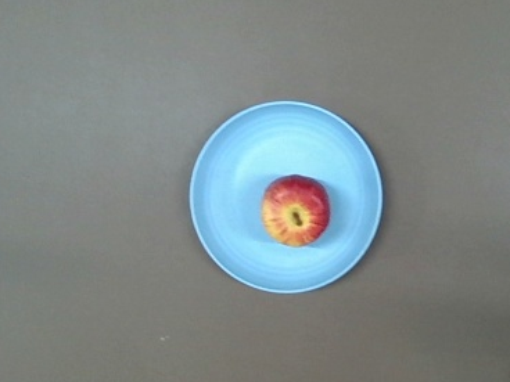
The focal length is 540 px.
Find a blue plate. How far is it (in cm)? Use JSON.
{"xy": [272, 140], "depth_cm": 56.8}
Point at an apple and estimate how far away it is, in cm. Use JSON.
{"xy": [295, 201], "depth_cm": 51.5}
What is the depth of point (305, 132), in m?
0.56
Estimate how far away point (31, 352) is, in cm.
61.6
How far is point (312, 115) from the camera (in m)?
0.55
